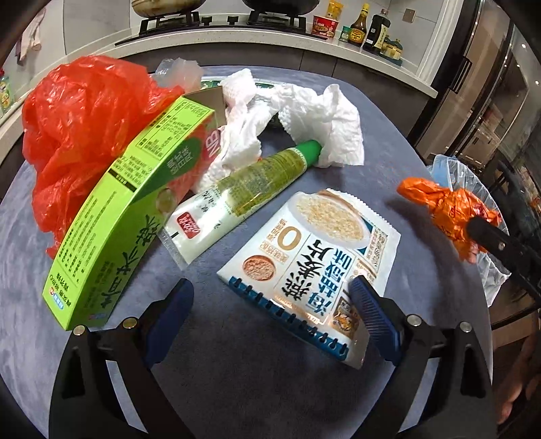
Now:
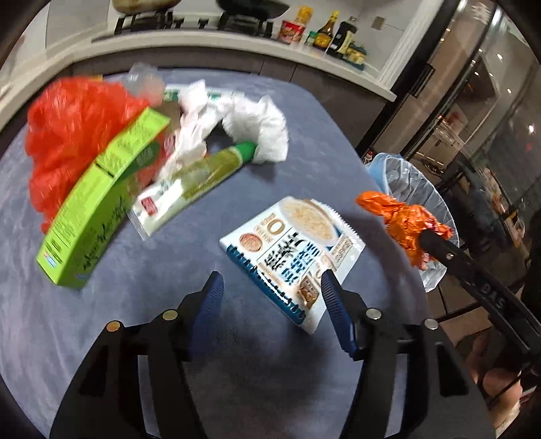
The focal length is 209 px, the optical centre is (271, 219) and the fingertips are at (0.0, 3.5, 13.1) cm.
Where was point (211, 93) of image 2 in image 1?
[259, 83]
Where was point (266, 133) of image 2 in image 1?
[339, 130]
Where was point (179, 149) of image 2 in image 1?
[225, 149]
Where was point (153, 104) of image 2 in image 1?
[190, 92]
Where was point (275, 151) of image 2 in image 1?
[350, 152]
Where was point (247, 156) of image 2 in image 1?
[310, 159]
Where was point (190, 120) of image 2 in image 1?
[238, 112]
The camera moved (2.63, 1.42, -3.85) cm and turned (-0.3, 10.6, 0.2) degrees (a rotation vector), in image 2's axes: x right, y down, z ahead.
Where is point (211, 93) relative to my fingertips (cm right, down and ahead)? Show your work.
Same point in image 1: (259, 83)
Lens distortion: too large to triangulate
Estimated depth ≈ 20.2 cm
Right of the camera ≈ -6.9 cm
Down from the camera ≈ -14.7 cm
Offset = (right, down, depth) - fingertips = (-6.9, -14.7, 20.2) - (0.0, 3.5, 13.1) = (-6.9, -18.2, 7.1) cm
Between the fingers? no
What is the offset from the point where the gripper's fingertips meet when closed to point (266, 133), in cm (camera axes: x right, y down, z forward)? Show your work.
Same point in image 1: (339, 130)
Lens distortion: too large to triangulate
Estimated depth ≈ 17.4 cm
Right of the camera ≈ -0.4 cm
Down from the camera ≈ -7.6 cm
Offset = (right, down, depth) - fingertips = (-0.4, -7.6, 17.4) - (0.0, 3.5, 13.1) = (-0.4, -11.1, 4.3) cm
Between the fingers? no
